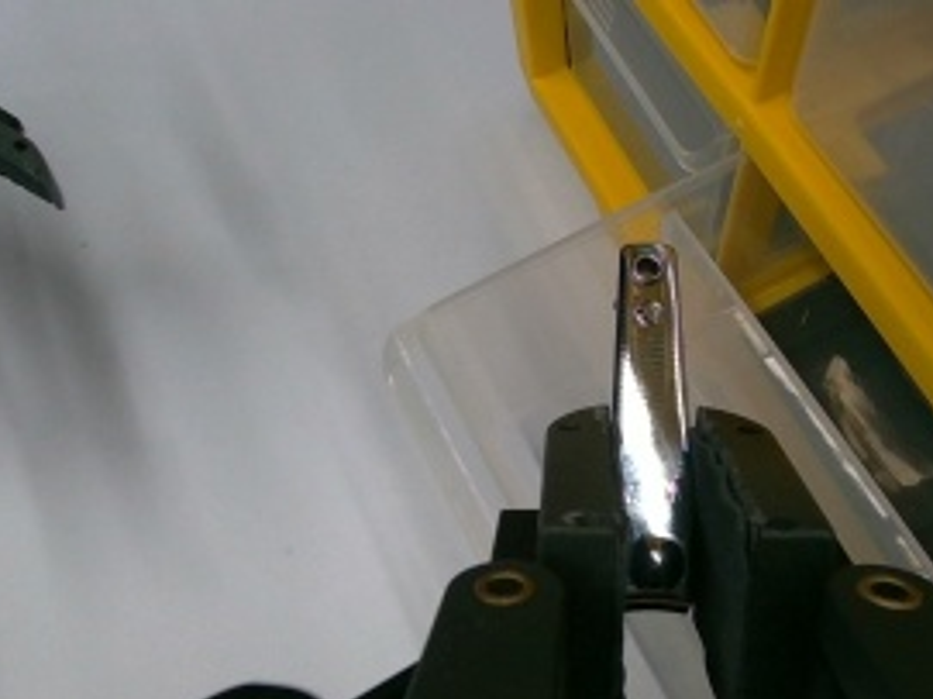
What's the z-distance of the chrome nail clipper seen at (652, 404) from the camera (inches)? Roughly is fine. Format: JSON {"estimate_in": 4}
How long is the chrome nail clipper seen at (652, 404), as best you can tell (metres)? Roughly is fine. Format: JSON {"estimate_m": 0.05}
